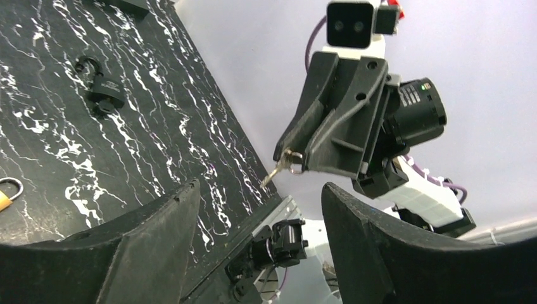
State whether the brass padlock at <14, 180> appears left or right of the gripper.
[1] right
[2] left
2
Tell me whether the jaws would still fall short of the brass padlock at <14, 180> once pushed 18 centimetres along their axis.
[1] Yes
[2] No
2
